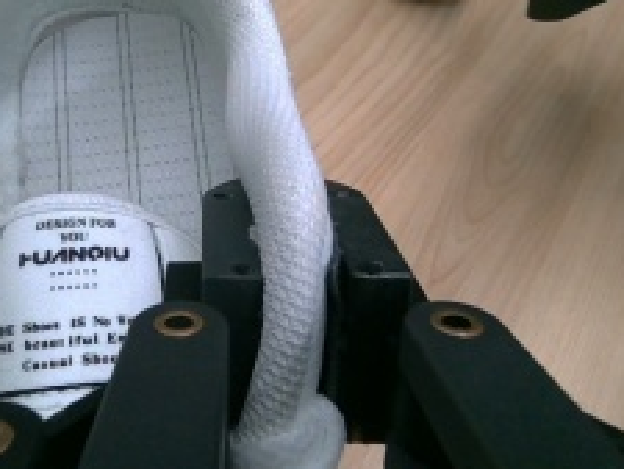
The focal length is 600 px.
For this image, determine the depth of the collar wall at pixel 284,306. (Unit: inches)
3.3 in
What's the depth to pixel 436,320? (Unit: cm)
7.9 cm
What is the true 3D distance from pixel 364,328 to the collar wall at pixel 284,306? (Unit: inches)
0.5 in
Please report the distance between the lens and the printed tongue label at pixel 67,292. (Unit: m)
0.108 m
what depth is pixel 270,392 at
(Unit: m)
0.081 m
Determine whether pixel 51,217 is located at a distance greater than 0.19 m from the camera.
no
